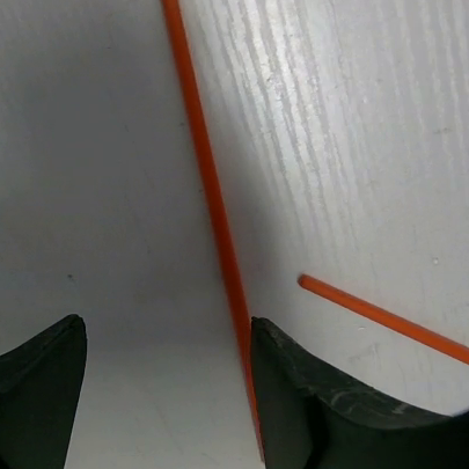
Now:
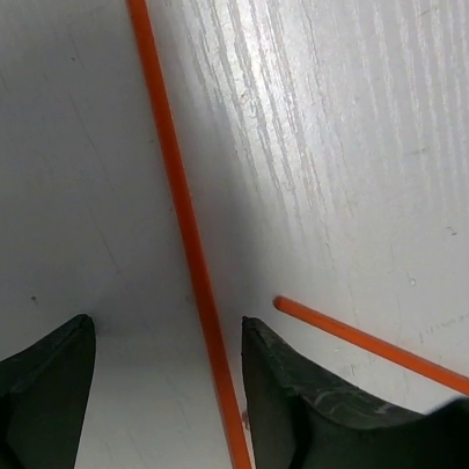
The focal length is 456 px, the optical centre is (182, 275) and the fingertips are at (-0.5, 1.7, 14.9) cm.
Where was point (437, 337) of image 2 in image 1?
[460, 317]
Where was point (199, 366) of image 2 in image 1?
[226, 341]
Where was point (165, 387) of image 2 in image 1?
[192, 363]
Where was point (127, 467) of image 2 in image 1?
[157, 443]
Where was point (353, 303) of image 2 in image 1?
[376, 282]
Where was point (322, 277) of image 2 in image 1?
[345, 255]
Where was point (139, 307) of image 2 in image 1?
[168, 285]
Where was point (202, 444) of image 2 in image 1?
[228, 420]
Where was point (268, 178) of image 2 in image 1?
[292, 159]
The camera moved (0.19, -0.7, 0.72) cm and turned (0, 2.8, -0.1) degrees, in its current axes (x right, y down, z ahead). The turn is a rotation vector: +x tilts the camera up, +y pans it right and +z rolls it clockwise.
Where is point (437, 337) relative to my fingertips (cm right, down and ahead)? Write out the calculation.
Match in image 1: (460, 317)
Lens distortion: small
Corrected for the turn = (460, 317) rotated by (0, -2.8, 0.1) degrees = (430, 316)
Parallax in y = 316 - 337 = -21 px
Pixels from centre = 316 - 275 = 41 px
Depth = (focal length * move down - pixels from centre * move ahead) / parallax = (456 * (-0.7) - 41 * 0.72) / (-21) = (-319.2 - 29.52) / (-21) = -348.72 / (-21) = 16.6 cm
Right of the camera = (x - centre x) * depth / focal length = (437 - 182) * 16.6 / 456 = 9.3 cm
Down from the camera = (y - centre y) * depth / focal length = (337 - 275) * 16.6 / 456 = 2.3 cm
From the fingertips = (right, down, depth) - fingertips = (9.3, 2.3, 16.6) - (-0.5, 1.7, 14.9) = (9.8, 0.6, 1.7) cm
Between the fingers? no
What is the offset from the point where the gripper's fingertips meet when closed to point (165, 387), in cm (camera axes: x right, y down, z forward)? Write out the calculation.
Match in image 1: (192, 363)
Lens distortion: small
Corrected for the turn = (192, 363) rotated by (0, -2.8, 0.1) degrees = (170, 363)
Parallax in y = 363 - 387 = -24 px
Pixels from centre = 363 - 275 = 88 px
Depth = (focal length * move down - pixels from centre * move ahead) / parallax = (456 * (-0.7) - 88 * 0.72) / (-24) = (-319.2 - 63.36) / (-24) = -382.56 / (-24) = 15.9 cm
Right of the camera = (x - centre x) * depth / focal length = (165 - 182) * 15.9 / 456 = -0.6 cm
Down from the camera = (y - centre y) * depth / focal length = (387 - 275) * 15.9 / 456 = 3.9 cm
From the fingertips = (right, down, depth) - fingertips = (-0.6, 3.9, 15.9) - (-0.5, 1.7, 14.9) = (-0.1, 2.2, 1.0) cm
Between the fingers? no
